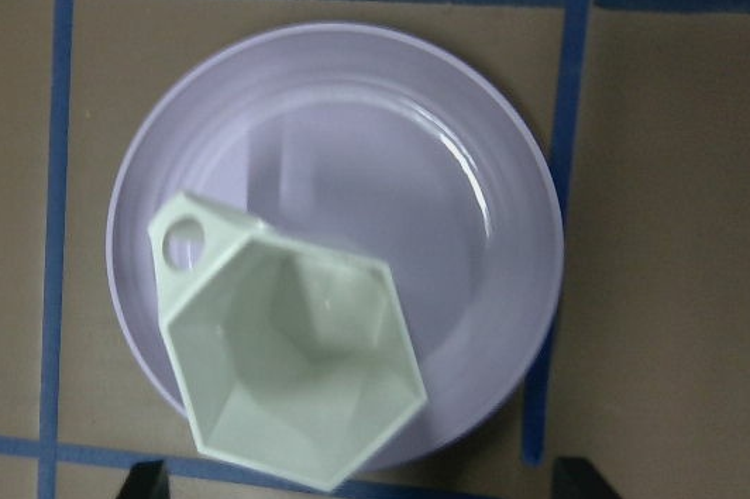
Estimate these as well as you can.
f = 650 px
**how far do I still have to push forward to be even with the plate at 353,134
(in m) Answer in a sentence.**
In the gripper's forward direction, the gap from the tips to the plate at 353,134 measures 0.145 m.

**To center the gripper's aim on the plate at 353,134, which vertical direction in the camera picture? Answer in a sentence.**
In the wrist camera frame, the gripper points at the plate at 353,134 by going up.

